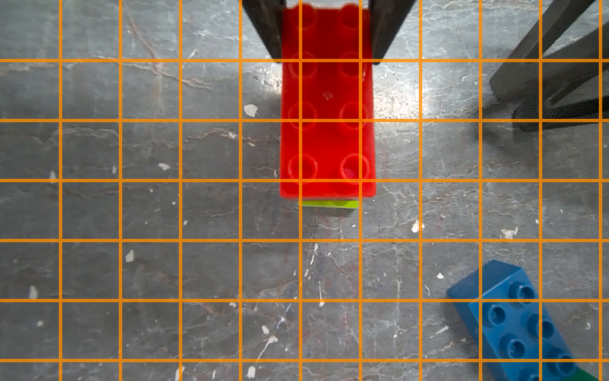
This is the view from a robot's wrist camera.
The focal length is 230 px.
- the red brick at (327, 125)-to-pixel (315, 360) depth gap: 0.04 m
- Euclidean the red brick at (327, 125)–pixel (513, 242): 0.12 m
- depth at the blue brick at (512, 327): 0.10 m
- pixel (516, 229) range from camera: 0.12 m
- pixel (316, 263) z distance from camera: 0.12 m
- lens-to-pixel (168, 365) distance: 0.12 m
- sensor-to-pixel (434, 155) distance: 0.12 m
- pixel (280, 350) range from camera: 0.12 m
